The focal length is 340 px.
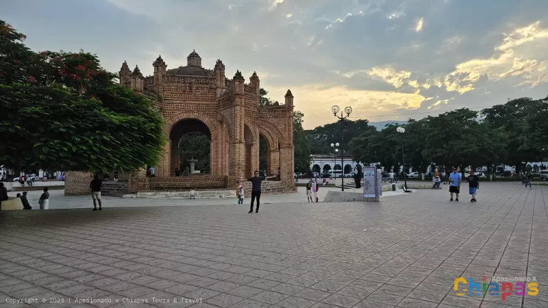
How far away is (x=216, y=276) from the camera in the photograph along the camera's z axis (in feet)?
14.3

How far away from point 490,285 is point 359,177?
1936 cm

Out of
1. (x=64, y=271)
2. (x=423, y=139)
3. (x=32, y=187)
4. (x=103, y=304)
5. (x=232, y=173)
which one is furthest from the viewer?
(x=423, y=139)

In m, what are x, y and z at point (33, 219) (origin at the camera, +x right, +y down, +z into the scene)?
(-6.84, 1.86, 9.69)

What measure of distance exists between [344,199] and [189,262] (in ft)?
40.5

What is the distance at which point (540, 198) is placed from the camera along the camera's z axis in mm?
16141

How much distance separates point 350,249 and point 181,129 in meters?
23.8

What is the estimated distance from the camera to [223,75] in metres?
23.8

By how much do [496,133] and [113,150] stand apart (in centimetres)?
4412

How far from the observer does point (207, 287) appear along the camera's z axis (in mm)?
3961

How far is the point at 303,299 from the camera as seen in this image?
11.6 ft

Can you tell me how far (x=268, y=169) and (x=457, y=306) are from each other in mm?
23924

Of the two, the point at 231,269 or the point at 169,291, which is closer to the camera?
the point at 169,291

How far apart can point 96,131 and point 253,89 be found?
16804 mm

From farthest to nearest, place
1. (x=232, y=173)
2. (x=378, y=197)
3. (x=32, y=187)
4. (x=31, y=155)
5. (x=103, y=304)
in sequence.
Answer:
(x=32, y=187) > (x=232, y=173) > (x=378, y=197) > (x=31, y=155) > (x=103, y=304)

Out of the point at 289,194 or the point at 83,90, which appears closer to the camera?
the point at 83,90

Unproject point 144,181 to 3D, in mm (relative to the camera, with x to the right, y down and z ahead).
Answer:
(-7249, 1549, 19000)

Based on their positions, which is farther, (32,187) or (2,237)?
(32,187)

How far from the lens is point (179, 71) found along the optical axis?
2619 centimetres

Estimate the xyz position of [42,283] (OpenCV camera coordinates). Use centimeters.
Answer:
(-284, 158, 416)

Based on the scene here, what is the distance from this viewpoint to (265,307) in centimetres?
335

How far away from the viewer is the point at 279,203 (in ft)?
48.5

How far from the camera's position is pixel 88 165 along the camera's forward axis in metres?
8.73
